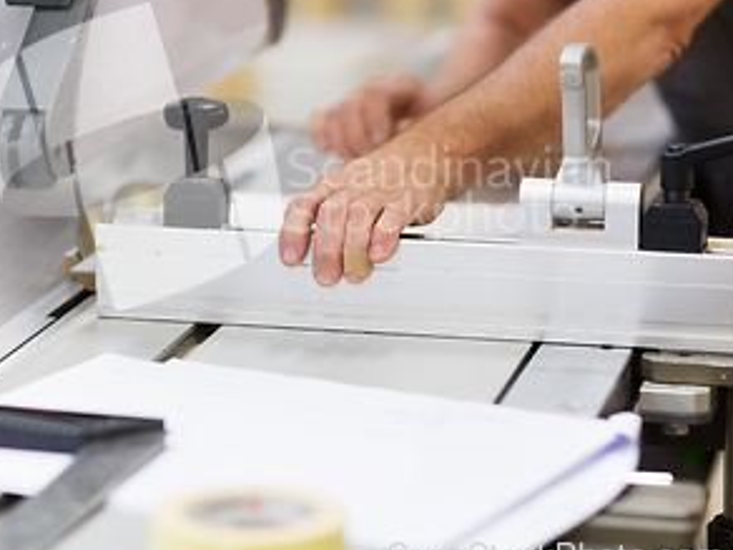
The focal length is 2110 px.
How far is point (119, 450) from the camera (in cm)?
113.2
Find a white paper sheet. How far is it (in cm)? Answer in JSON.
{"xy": [320, 453], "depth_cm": 113.3}
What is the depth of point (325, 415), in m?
1.18
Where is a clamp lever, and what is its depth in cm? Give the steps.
Pixel: (581, 172)
Opposite edges: (581, 43), (581, 244)
Size in pixels = 244 - 43 = 201 px
True size ≈ 12.4 cm
Depth = focal length × true size / size in pixels = 2110 × 12.4 / 201 = 130.2 cm
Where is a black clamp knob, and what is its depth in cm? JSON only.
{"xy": [679, 182], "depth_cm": 130.8}
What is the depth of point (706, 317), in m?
1.28
